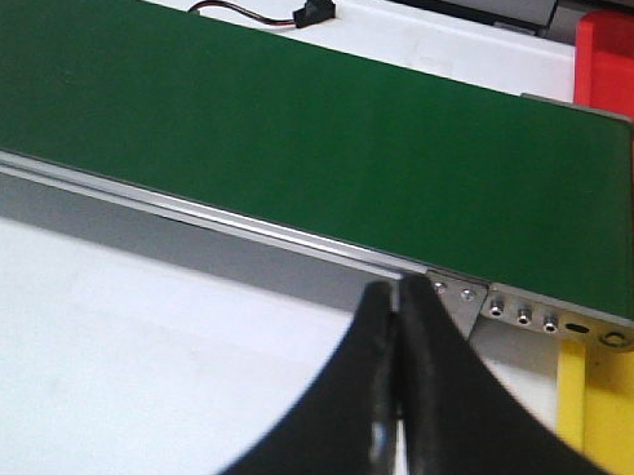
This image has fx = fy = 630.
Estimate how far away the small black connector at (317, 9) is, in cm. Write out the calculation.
Real span ~ 4.0 cm
Opposite edges: (293, 18), (334, 3)
Span in the image = sqrt((334 - 293)**2 + (18 - 3)**2) = 44 px
Distance from the camera = focal length * real span / span in the image = 630 * 4.0 / 44 = 57.3 cm
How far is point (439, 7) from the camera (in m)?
0.60
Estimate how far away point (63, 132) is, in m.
0.36
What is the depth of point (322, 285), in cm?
39.5
